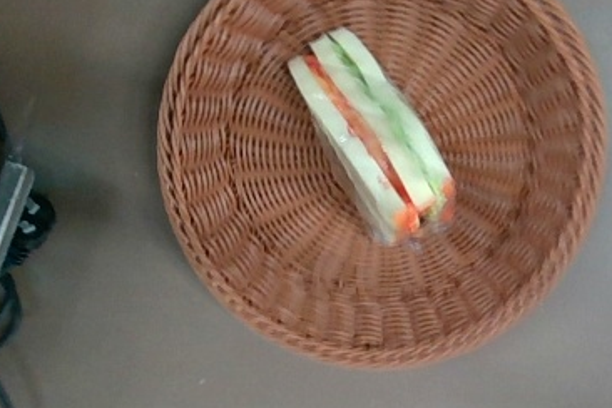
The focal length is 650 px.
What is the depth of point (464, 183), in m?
0.47
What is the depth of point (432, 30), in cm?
44.3
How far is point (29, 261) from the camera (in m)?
0.50
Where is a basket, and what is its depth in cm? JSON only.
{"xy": [524, 213], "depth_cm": 47.1}
